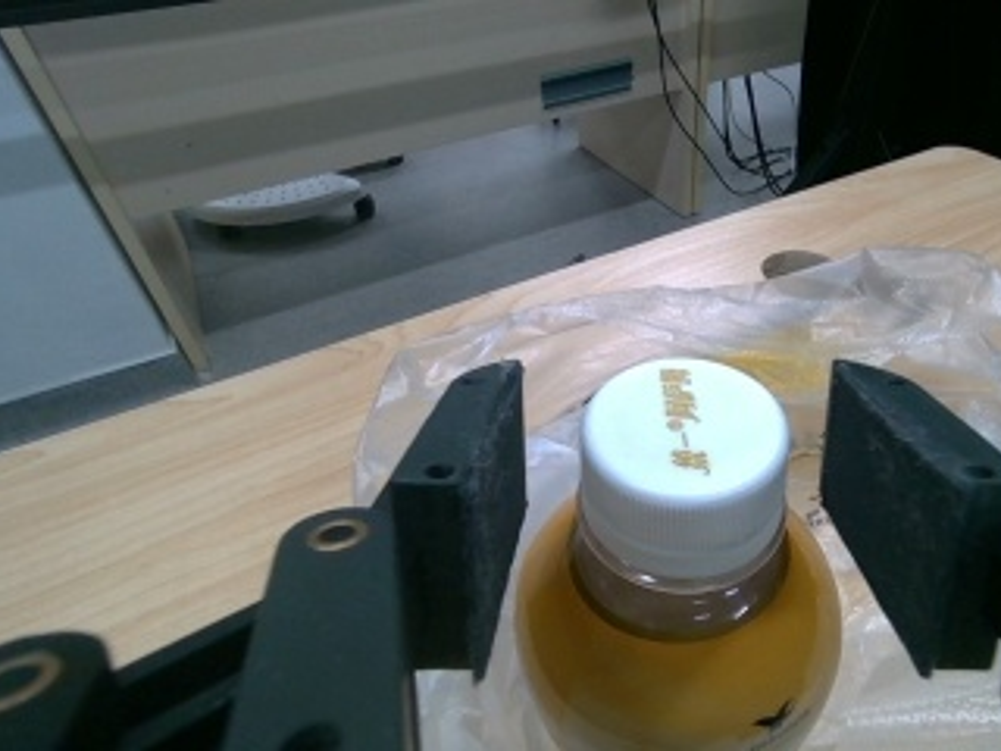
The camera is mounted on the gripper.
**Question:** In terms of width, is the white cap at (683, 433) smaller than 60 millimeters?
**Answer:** Yes.

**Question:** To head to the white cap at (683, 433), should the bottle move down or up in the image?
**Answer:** Up.

